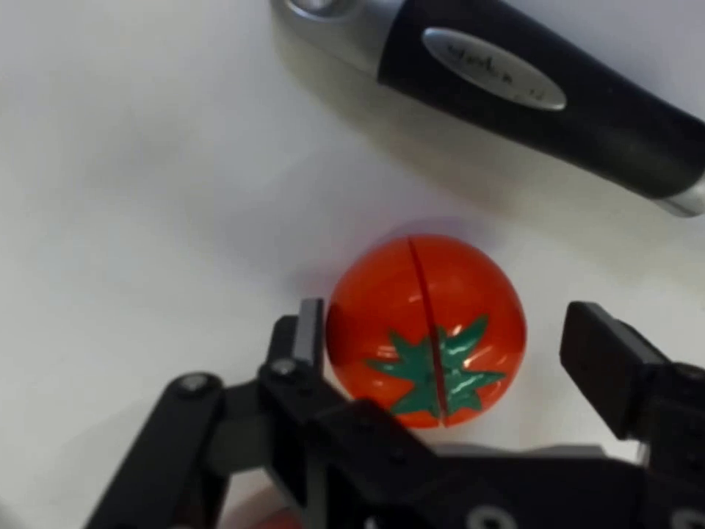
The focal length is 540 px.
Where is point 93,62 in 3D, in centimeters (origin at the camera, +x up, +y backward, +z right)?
(5.4, -14.2, -6.9)

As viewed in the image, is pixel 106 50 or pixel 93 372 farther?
pixel 93 372

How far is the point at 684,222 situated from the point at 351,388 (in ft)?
0.420

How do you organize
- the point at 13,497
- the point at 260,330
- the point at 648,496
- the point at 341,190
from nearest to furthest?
the point at 648,496 < the point at 341,190 < the point at 260,330 < the point at 13,497

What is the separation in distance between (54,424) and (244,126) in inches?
5.22

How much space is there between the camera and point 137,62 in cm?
14.3

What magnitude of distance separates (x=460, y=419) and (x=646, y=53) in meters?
0.118

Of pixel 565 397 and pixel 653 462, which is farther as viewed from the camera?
pixel 565 397

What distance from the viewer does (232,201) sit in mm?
164

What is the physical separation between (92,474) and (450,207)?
17.1 centimetres

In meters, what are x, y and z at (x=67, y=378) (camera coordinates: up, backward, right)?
(-0.040, -0.188, -0.100)

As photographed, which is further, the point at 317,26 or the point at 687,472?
the point at 317,26

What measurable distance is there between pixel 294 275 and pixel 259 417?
0.240 feet

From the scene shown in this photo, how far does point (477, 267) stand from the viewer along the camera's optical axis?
146mm

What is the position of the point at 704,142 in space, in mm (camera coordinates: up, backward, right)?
(30, -136, 88)

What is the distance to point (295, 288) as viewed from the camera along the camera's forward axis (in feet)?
0.593

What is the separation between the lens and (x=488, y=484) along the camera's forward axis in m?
0.079

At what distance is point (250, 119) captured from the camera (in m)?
0.153

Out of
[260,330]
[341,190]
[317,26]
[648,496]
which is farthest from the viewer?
[260,330]

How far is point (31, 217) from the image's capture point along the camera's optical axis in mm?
159

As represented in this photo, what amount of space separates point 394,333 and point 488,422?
0.340 feet

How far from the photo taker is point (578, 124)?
13.6 centimetres

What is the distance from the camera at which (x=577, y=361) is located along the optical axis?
0.526 ft
